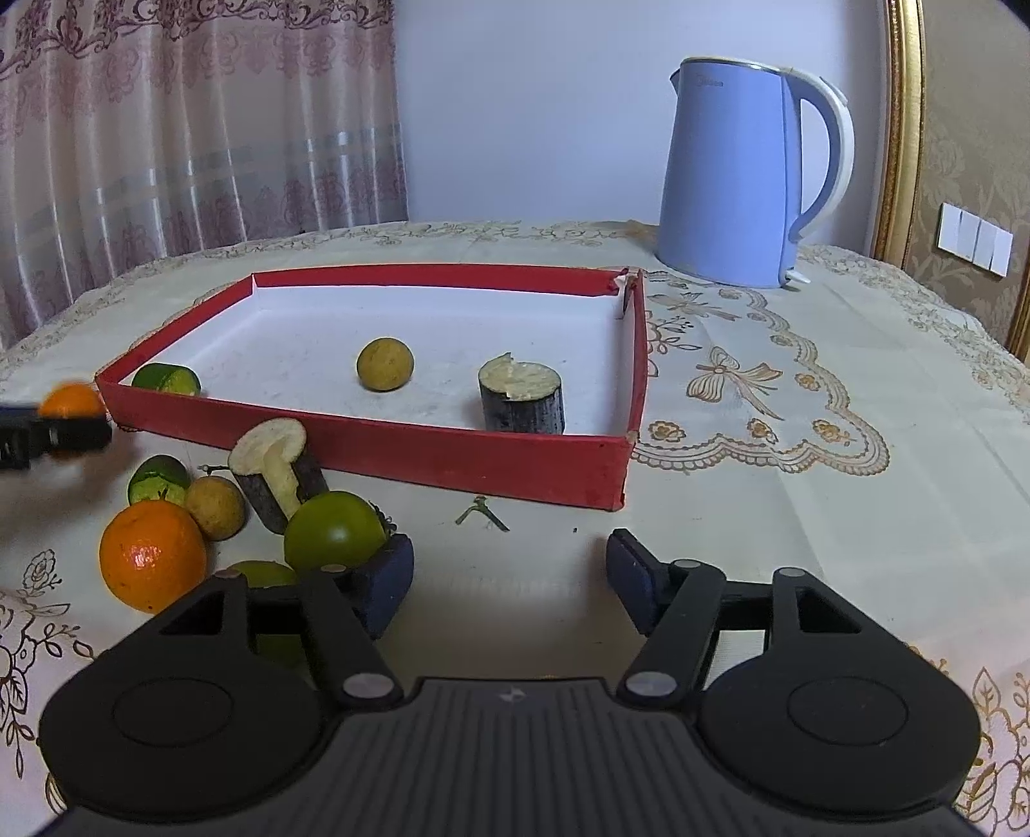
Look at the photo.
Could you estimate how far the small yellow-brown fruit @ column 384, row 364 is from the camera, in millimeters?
245 millimeters

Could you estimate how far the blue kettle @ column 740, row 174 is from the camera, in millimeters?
368 millimeters

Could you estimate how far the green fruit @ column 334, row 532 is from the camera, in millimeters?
141 millimeters

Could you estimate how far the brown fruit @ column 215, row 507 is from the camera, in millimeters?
162 millimeters

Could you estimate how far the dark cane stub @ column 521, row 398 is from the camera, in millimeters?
193 millimeters

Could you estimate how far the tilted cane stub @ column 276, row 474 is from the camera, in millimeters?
161 millimeters

